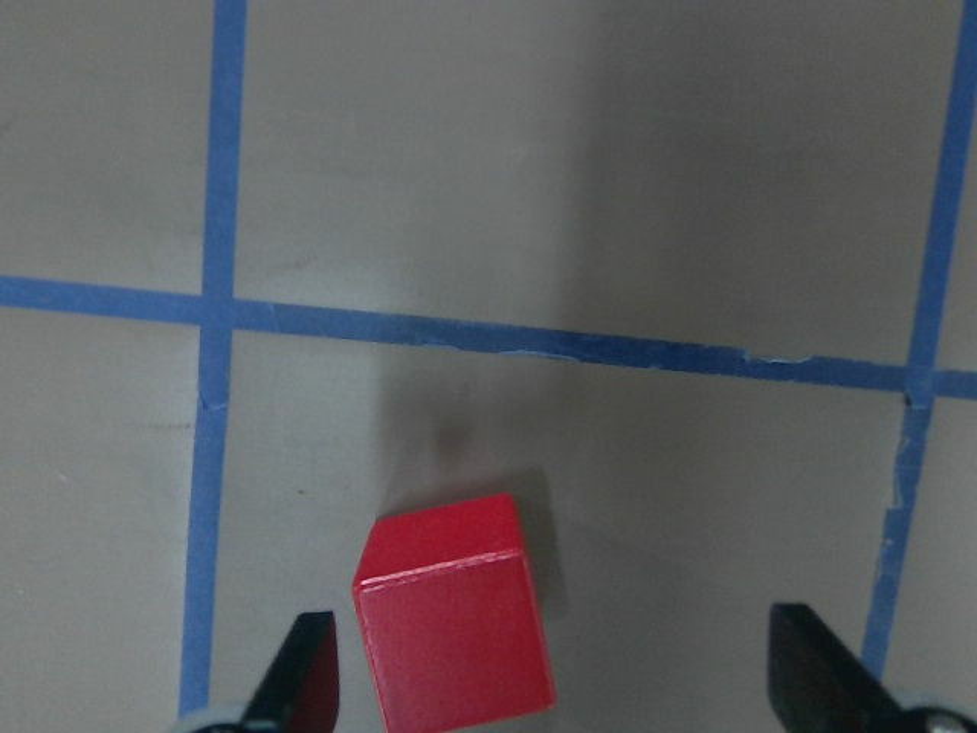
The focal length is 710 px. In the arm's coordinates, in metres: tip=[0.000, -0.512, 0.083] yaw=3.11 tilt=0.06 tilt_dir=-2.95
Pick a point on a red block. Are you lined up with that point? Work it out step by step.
Red block: at (443, 587)
Going straight down, the gripper lands at: (531, 564)
Error right in the picture ≈ -0.025 m
Error up in the picture ≈ -0.005 m
Picture right, in the arm's axes = (cos(yaw), sin(yaw)) = (cos(3.11), sin(3.11)) = (-1.000, 0.032)
Picture up, in the arm's axes = (-sin(yaw), cos(yaw)) = (-0.032, -1.000)
Move = error right * picture right + error up * picture up = -0.025 * (-1.000, 0.032) + (-0.005) * (-0.032, -1.000) = (0.025, 0.004) m
Target = tip + move = (0.000, -0.512) + (0.025, 0.004) = (0.025, -0.508) m
Length of the move = sqrt(0.025^2 + 0.004^2) = 0.025 m
Lined up (within 0.02 m)? 0.025 >= 0.02, so no
